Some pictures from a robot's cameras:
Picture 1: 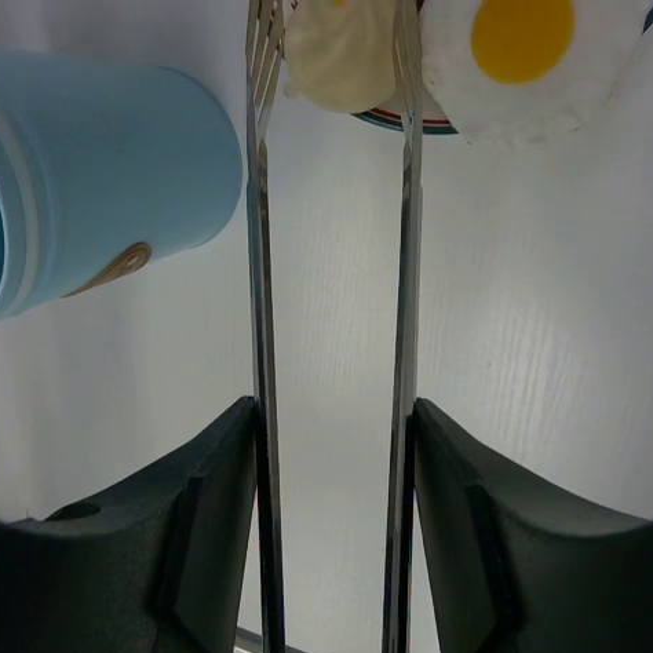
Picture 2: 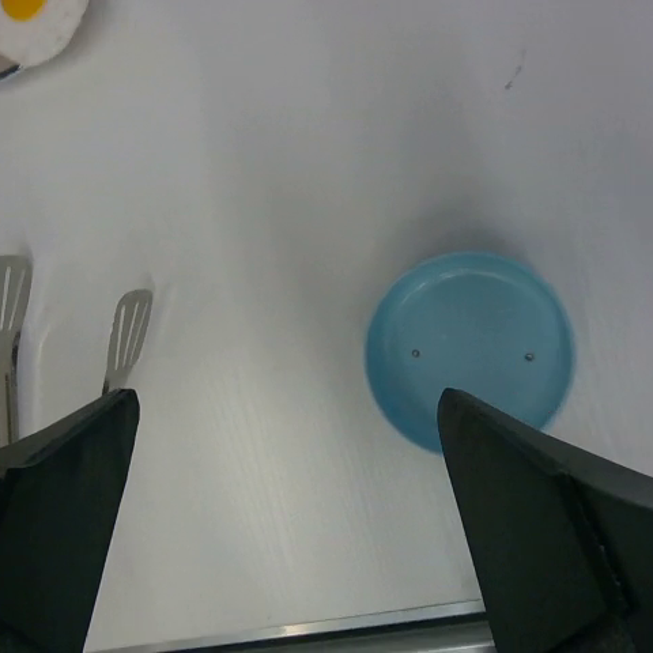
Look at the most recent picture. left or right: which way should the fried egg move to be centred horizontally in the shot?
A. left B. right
B. right
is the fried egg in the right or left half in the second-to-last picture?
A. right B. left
A. right
